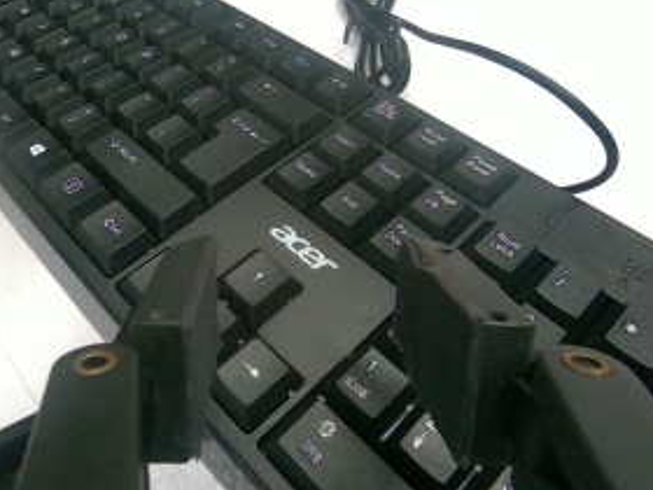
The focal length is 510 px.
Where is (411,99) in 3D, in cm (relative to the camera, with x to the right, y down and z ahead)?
(3.6, -6.3, 22.4)

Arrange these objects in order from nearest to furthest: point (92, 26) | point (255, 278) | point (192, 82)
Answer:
point (255, 278) → point (192, 82) → point (92, 26)

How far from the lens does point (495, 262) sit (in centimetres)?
14.5

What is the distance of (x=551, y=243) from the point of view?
0.154 m

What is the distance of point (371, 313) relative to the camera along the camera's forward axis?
0.138 m

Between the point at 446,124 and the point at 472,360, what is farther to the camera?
the point at 446,124

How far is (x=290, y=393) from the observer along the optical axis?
4.88 inches

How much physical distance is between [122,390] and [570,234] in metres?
0.138

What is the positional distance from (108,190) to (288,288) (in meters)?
0.071

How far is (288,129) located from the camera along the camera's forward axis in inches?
6.87

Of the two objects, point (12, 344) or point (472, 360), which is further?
point (12, 344)

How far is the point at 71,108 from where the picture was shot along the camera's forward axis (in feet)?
0.578

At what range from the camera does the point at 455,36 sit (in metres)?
0.260

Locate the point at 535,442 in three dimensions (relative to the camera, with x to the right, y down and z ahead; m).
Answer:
(0.027, 0.026, 0.070)

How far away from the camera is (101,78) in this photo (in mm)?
188

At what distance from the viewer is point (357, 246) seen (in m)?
0.151

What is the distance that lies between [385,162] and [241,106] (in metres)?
0.059

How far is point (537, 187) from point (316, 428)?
104mm

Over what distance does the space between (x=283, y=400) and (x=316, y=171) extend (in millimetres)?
73

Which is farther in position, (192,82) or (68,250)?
(192,82)

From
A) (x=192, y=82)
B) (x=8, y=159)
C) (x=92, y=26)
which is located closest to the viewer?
(x=8, y=159)

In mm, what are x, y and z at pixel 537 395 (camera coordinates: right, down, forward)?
(27, 20, 69)

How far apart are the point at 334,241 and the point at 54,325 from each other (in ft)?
0.288
